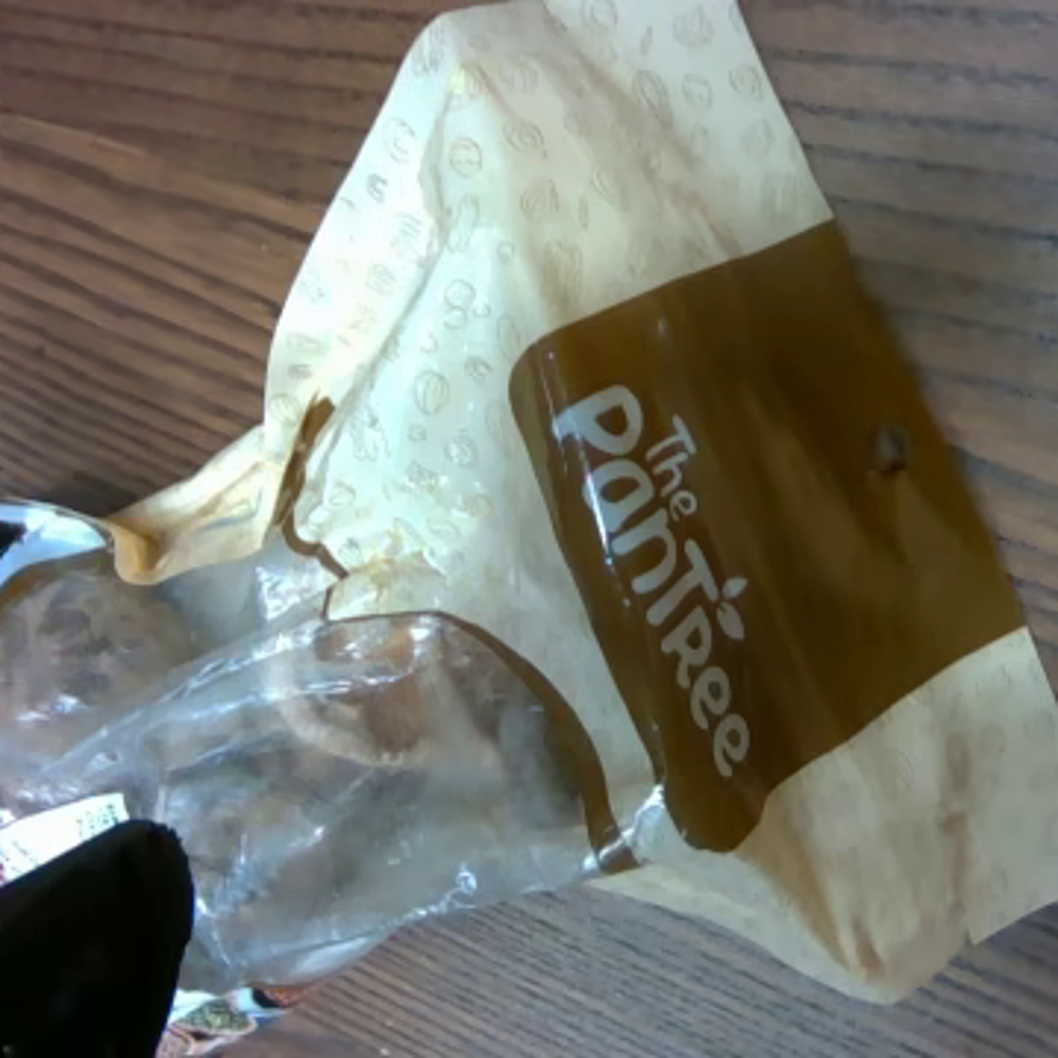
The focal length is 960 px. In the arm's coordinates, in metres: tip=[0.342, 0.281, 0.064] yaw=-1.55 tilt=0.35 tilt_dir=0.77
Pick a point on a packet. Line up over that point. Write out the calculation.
Packet: at (553, 627)
Where the gripper would land: (705, 762)
Offset right in the picture ≈ -0.022 m
Offset up in the picture ≈ 0.014 m
Picture right, in the arm's axes = (cos(yaw), sin(yaw)) = (cos(-1.55), sin(-1.55)) = (0.021, -1.000)
Picture up, in the arm's axes = (-sin(yaw), cos(yaw)) = (1.000, 0.021)
Move = offset right × picture right + offset up × picture up = -0.022 × (0.021, -1.000) + 0.014 × (1.000, 0.021) = (0.014, 0.022) m
New position = tip + move = (0.342, 0.281) + (0.014, 0.022) = (0.356, 0.303) m
Length of the move = √(0.014² + 0.022²) = 0.026 m
Lined up already (within 0.02 m)? 0.026 ≥ 0.02, so no
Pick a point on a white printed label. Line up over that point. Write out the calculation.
White printed label: at (51, 824)
Where the gripper would land: (705, 762)
Offset right in the picture ≈ -0.120 m
Offset up in the picture ≈ -0.031 m
Picture right, in the arm's axes = (cos(yaw), sin(yaw)) = (cos(-1.55), sin(-1.55)) = (0.021, -1.000)
Picture up, in the arm's axes = (-sin(yaw), cos(yaw)) = (1.000, 0.021)
Move = offset right × picture right + offset up × picture up = -0.120 × (0.021, -1.000) + (-0.031) × (1.000, 0.021) = (-0.034, 0.119) m
New position = tip + move = (0.342, 0.281) + (-0.034, 0.119) = (0.308, 0.400) m
Length of the move = √((-0.034)² + 0.119²) = 0.124 m
Lined up already (within 0.02 m)? 0.124 ≥ 0.02, so no
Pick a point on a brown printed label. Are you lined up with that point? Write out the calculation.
Brown printed label: at (774, 542)
Where the gripper would land: (705, 762)
Offset right in the picture ≈ 0.007 m
Offset up in the picture ≈ 0.026 m
Picture right, in the arm's axes = (cos(yaw), sin(yaw)) = (cos(-1.55), sin(-1.55)) = (0.021, -1.000)
Picture up, in the arm's axes = (-sin(yaw), cos(yaw)) = (1.000, 0.021)
Move = offset right × picture right + offset up × picture up = 0.007 × (0.021, -1.000) + 0.026 × (1.000, 0.021) = (0.026, -0.006) m
New position = tip + move = (0.342, 0.281) + (0.026, -0.006) = (0.368, 0.275) m
Length of the move = √(0.026² + (-0.006)²) = 0.027 m
Lined up (within 0.02 m)? 0.027 ≥ 0.02, so no
